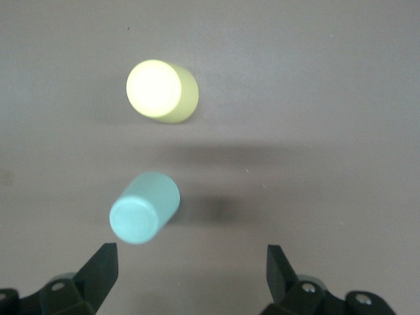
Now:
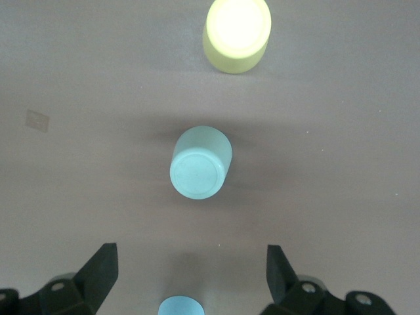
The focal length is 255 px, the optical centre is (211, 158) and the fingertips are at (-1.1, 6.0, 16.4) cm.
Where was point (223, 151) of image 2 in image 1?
[161, 195]
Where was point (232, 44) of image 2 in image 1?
[151, 106]
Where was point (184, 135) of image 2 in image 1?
[132, 181]
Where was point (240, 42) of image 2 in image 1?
[156, 104]
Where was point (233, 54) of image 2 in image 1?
[154, 114]
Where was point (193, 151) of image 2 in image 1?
[127, 200]
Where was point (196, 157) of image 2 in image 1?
[129, 205]
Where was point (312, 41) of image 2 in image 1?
[239, 90]
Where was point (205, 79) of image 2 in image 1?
[149, 130]
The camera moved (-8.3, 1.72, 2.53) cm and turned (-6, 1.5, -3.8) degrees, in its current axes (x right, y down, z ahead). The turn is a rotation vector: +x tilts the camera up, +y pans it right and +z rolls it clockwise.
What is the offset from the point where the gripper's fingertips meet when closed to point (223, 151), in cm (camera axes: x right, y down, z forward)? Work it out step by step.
In image 1: (161, 195)
Lens distortion: small
With the camera's turn undone = (161, 195) rotated by (6, -1.5, 3.8) degrees = (153, 165)
Shift in x = 153 - 223 = -70 px
Pixels from centre = 153 - 211 = -58 px
Depth = (focal length * move right - pixels from centre * move ahead) / shift = (255 * (-8.3) - (-58) * 2.53) / (-70) = (-2116.5 - (-146.74)) / (-70) = -1969.76 / (-70) = 28.1 cm
Right of the camera = (x - centre x) * depth / focal length = (223 - 211) * 28.1 / 255 = 1.3 cm
Down from the camera = (y - centre y) * depth / focal length = (151 - 158) * 28.1 / 255 = -0.8 cm
Offset = (right, down, depth) - fingertips = (1.3, -0.8, 28.1) - (-1.1, 6.0, 16.4) = (2.4, -6.8, 11.7) cm
Is that point where the fingertips would close? no
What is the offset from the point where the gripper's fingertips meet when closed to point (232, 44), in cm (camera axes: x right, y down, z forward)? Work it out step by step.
In image 1: (151, 106)
Lens distortion: small
With the camera's turn undone = (151, 106) rotated by (6, -1.5, 3.8) degrees = (147, 73)
Shift in x = 147 - 232 = -85 px
Pixels from centre = 147 - 211 = -64 px
Depth = (focal length * move right - pixels from centre * move ahead) / shift = (255 * (-8.3) - (-64) * 2.53) / (-85) = (-2116.5 - (-161.92)) / (-85) = -1954.58 / (-85) = 23.0 cm
Right of the camera = (x - centre x) * depth / focal length = (232 - 211) * 23.0 / 255 = 1.9 cm
Down from the camera = (y - centre y) * depth / focal length = (44 - 158) * 23.0 / 255 = -10.3 cm
Offset = (right, down, depth) - fingertips = (1.9, -10.3, 23.0) - (-1.1, 6.0, 16.4) = (3.0, -16.3, 6.6) cm
Is that point where the fingertips would close? no
